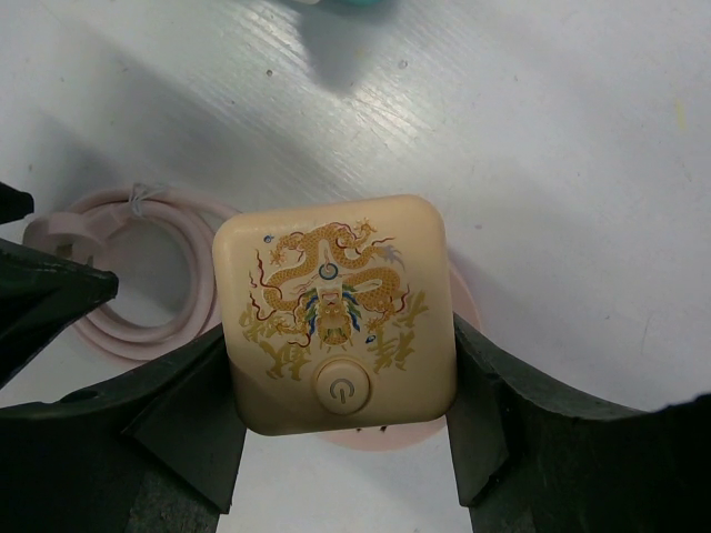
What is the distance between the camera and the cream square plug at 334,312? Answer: 10.2 centimeters.
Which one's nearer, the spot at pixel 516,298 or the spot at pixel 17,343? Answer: The spot at pixel 17,343.
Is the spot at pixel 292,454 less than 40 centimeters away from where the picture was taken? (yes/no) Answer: Yes.
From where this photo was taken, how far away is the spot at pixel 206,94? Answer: 21.3 centimeters.
